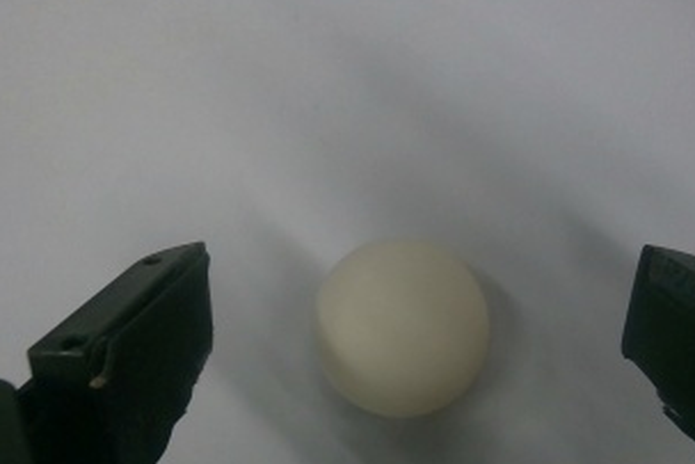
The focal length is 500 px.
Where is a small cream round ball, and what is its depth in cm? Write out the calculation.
Pixel: (403, 325)
Edge pixels: (403, 238), (403, 417)
Apparent span = 417 − 238 = 179 px
Actual span ≈ 3.9 cm
Distance = focal length × actual span / apparent span = 500 × 3.9 / 179 = 10.9 cm
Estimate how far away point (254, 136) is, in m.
0.150
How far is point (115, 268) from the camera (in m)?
0.141
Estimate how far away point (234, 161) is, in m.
0.148
